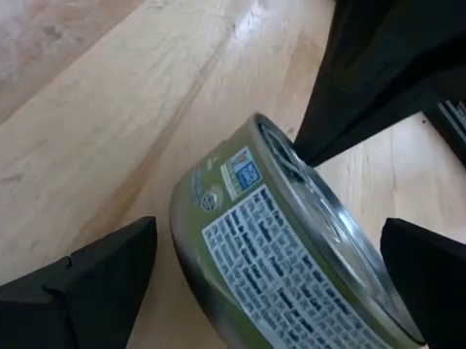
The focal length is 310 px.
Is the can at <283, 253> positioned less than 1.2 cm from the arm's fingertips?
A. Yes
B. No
B
